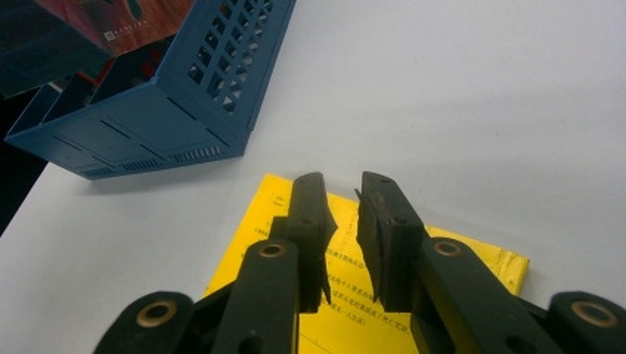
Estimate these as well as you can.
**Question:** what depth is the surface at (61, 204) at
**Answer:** Approximately 395 millimeters.

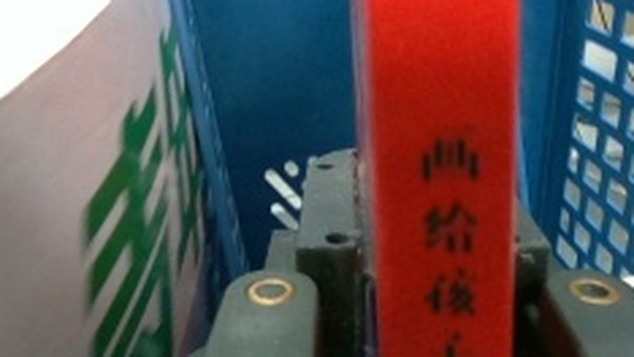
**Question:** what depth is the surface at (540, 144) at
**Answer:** Approximately 292 millimeters.

